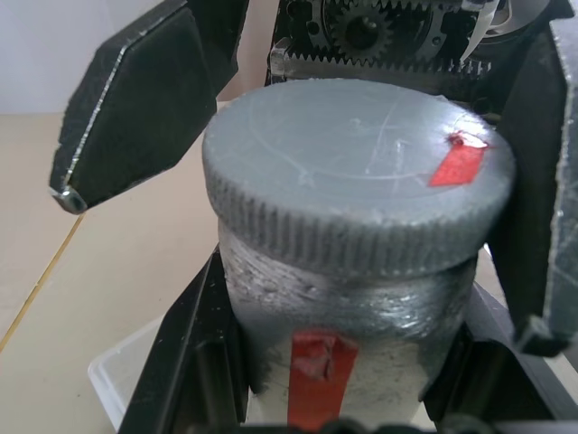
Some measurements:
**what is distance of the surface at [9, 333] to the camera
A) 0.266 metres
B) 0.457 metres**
A) 0.266 metres

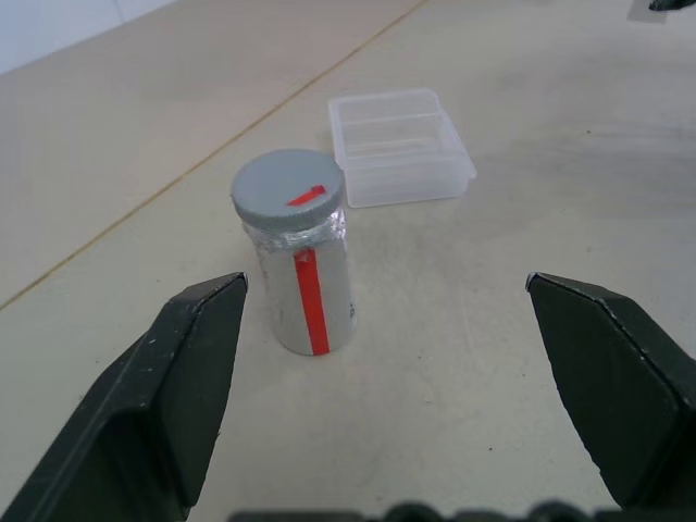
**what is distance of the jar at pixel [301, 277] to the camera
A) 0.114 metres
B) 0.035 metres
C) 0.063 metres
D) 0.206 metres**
D) 0.206 metres

